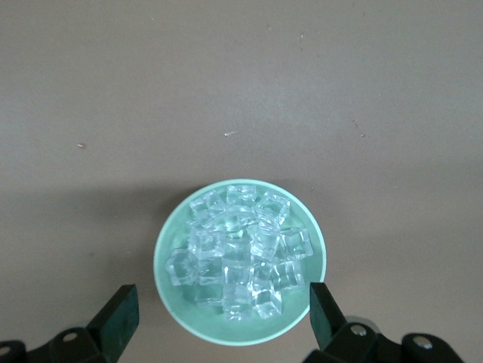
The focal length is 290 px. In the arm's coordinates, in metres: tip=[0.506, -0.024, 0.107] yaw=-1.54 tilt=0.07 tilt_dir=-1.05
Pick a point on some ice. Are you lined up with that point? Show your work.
Ice: at (238, 253)
Going straight down, the gripper lands at: (223, 246)
Gap right in the picture: about 0.013 m
Gap up in the picture: about -0.007 m
Picture right, in the arm's axes = (cos(yaw), sin(yaw)) = (cos(-1.54), sin(-1.54)) = (0.031, -1.000)
Picture up, in the arm's axes = (-sin(yaw), cos(yaw)) = (1.000, 0.031)
Move = gap right * picture right + gap up * picture up = 0.013 * (0.031, -1.000) + (-0.007) * (1.000, 0.031) = (-0.007, -0.013) m
Goal = tip + move = (0.506, -0.024) + (-0.007, -0.013) = (0.499, -0.037) m
Length of the move = sqrt((-0.007)^2 + (-0.013)^2) = 0.015 m
Lined up (within 0.02 m)? 0.015 < 0.02, so yes
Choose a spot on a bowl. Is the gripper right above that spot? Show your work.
Bowl: at (167, 299)
Going straight down, the gripper lands at: (223, 246)
Gap right in the picture: about -0.043 m
Gap up in the picture: about -0.036 m
Picture right, in the arm's axes = (cos(yaw), sin(yaw)) = (cos(-1.54), sin(-1.54)) = (0.031, -1.000)
Picture up, in the arm's axes = (-sin(yaw), cos(yaw)) = (1.000, 0.031)
Move = gap right * picture right + gap up * picture up = -0.043 * (0.031, -1.000) + (-0.036) * (1.000, 0.031) = (-0.037, 0.042) m
Goal = tip + move = (0.506, -0.024) + (-0.037, 0.042) = (0.469, 0.018) m
Length of the move = sqrt((-0.037)^2 + 0.042^2) = 0.056 m
Lined up (within 0.02 m)? 0.056 >= 0.02, so no
